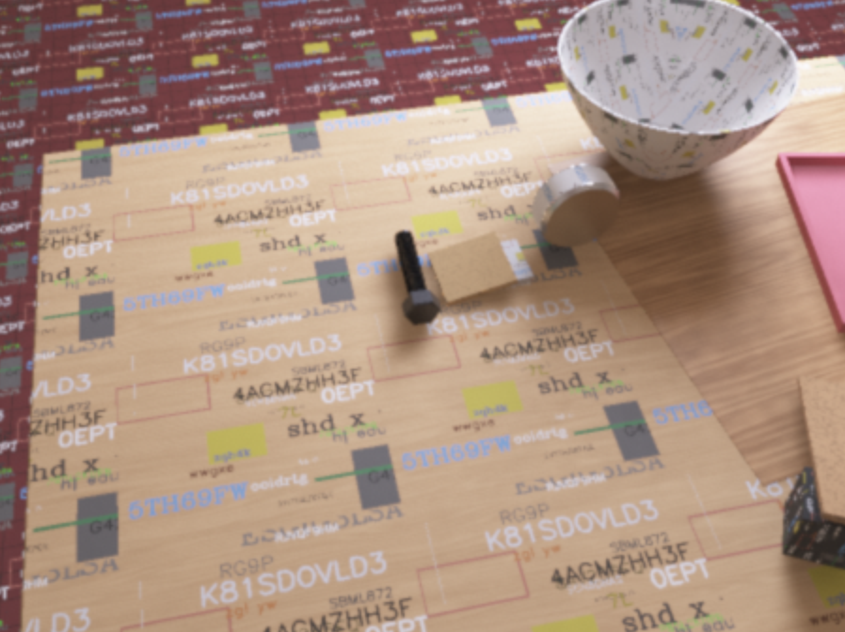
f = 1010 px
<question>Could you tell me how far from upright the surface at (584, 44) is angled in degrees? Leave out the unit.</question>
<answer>24</answer>
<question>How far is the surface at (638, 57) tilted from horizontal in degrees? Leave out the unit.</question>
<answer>57</answer>
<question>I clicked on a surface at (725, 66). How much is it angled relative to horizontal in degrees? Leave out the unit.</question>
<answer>59</answer>
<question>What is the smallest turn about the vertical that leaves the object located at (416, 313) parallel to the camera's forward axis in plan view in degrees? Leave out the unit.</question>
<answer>12</answer>
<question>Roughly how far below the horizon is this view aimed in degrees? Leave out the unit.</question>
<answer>50</answer>
